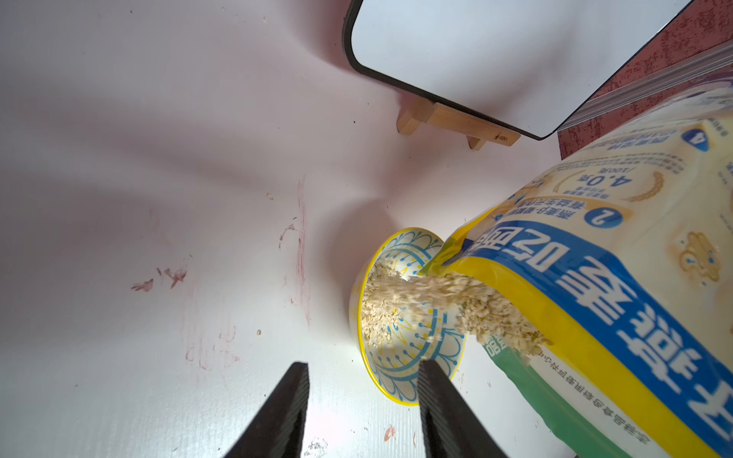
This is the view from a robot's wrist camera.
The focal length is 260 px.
the wooden stand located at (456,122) forward separation from the jaw tips along the tool axis	225 mm.
the breakfast bowl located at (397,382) distance along gripper axis	56 mm.
gripper-frame in-plane gripper move to the wooden stand	97 mm right / 58 mm up.
claw alignment to the breakfast bowl	24 mm right / 90 mm down.
